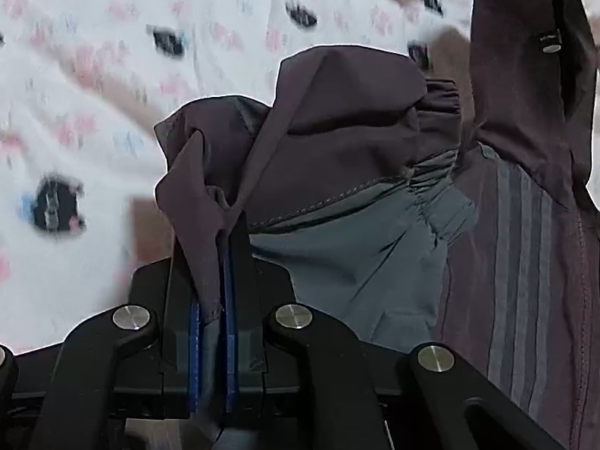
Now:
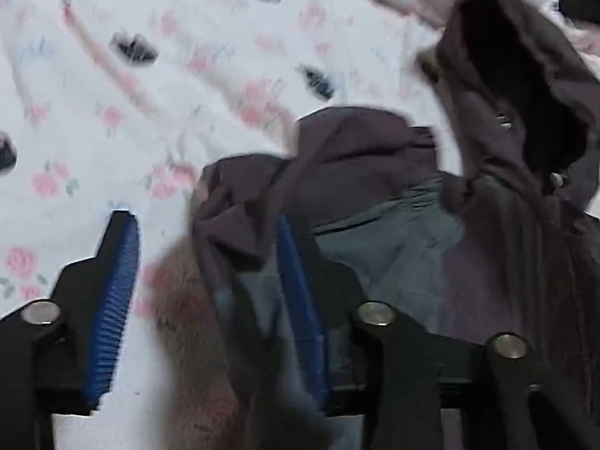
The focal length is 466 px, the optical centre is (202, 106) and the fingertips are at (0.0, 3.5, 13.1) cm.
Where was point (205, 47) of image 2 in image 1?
[44, 22]
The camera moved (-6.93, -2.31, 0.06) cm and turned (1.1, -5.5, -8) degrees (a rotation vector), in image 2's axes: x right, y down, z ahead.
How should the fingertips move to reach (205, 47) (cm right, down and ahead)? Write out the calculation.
Match in image 1: (44, 22)
Lens distortion: small
Without the rotation = (44, 22) rotated by (-1.1, 5.5, 8) degrees = (105, 16)
Parallax in x = 105 - 205 = -100 px
Pixels from centre = 105 - 202 = -97 px
Depth = (focal length * move right - pixels from centre * move ahead) / parallax = (466 * (-6.93) - (-97) * 0.06) / (-100) = (-3229.38 - (-5.82)) / (-100) = -3223.56 / (-100) = 32.2 cm
Right of the camera = (x - centre x) * depth / focal length = (205 - 202) * 32.2 / 466 = 0.2 cm
Down from the camera = (y - centre y) * depth / focal length = (47 - 106) * 32.2 / 466 = -4.1 cm
From the fingertips = (right, down, depth) - fingertips = (0.2, -4.1, 32.2) - (0.0, 3.5, 13.1) = (0.2, -7.6, 19.1) cm
Between the fingers? no
